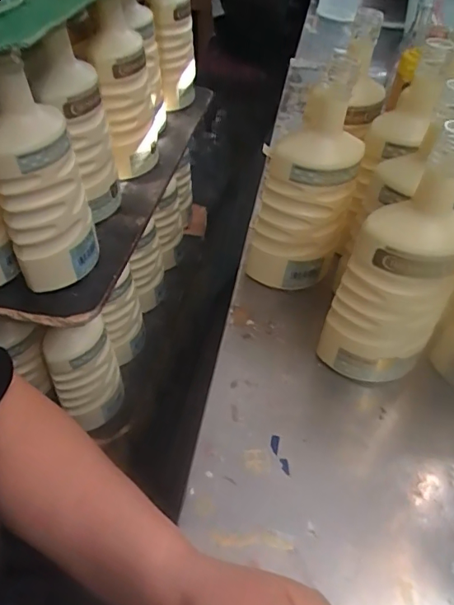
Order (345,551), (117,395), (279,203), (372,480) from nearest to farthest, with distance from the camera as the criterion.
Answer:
(345,551), (372,480), (279,203), (117,395)

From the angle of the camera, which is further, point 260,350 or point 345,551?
point 260,350

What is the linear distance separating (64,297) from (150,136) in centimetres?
26.5

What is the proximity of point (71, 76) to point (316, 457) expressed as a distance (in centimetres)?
44.3

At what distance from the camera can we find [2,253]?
51.7cm

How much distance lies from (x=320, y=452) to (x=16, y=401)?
10.46 inches

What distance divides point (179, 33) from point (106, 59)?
175mm

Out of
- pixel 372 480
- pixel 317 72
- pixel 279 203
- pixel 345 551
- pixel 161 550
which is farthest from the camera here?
pixel 317 72

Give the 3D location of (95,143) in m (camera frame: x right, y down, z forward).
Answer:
(-0.150, -0.181, 0.559)

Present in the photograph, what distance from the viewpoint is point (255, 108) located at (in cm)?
125.4

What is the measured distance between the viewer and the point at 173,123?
0.781 m

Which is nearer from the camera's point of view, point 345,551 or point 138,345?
point 345,551

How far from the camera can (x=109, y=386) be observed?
0.711 m

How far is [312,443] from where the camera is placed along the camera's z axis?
459mm

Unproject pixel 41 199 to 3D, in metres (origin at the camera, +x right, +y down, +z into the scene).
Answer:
(-0.172, -0.095, 0.453)

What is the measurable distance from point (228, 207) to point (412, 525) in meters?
1.170

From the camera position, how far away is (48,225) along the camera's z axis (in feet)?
1.574

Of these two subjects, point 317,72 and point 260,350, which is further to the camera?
point 317,72

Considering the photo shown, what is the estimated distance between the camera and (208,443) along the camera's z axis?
44.8 cm

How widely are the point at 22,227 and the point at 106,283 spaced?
11.2 cm

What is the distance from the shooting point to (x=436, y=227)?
404 mm

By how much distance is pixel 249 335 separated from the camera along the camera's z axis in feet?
1.781

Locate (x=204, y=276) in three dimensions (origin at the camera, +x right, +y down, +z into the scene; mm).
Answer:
(-54, -63, 1192)
